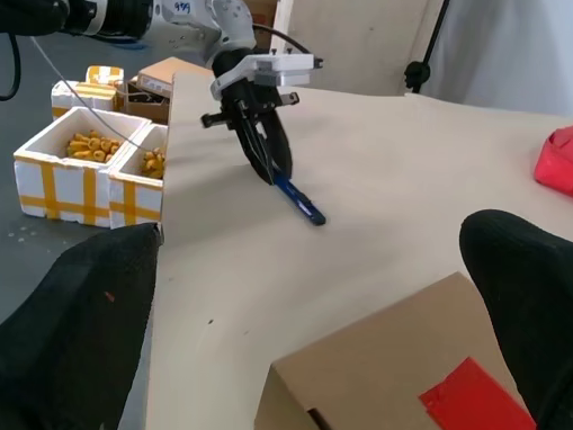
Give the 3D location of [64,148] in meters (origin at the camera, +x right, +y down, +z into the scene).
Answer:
(-0.693, -0.211, 1.399)

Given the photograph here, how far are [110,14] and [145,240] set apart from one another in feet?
1.14

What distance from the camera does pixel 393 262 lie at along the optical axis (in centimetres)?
37.8

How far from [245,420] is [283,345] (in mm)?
56

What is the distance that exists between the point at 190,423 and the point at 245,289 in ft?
0.35

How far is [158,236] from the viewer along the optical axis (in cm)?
9.4

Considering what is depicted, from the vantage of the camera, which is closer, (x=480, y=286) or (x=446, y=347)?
(x=480, y=286)

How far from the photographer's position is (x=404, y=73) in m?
1.15

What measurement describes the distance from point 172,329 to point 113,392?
215mm

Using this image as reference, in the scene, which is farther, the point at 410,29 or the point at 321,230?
the point at 410,29

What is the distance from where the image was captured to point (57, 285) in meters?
0.07

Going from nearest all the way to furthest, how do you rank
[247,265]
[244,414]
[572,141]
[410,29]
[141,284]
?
[141,284]
[244,414]
[247,265]
[572,141]
[410,29]

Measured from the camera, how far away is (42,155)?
4.113ft

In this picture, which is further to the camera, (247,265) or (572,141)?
(572,141)

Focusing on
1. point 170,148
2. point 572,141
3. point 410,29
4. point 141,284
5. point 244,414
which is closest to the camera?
point 141,284

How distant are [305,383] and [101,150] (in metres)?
1.35

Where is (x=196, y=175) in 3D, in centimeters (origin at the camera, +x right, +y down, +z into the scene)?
(-8.7, -3.9, 43.2)

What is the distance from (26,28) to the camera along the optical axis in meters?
0.32

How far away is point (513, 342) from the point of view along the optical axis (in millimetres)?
81

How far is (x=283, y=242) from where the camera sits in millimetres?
374

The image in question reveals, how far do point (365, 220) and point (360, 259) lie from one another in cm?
6.2

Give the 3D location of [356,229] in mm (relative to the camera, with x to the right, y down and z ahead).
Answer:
(63, 12, 410)

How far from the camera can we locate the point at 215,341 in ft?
0.91
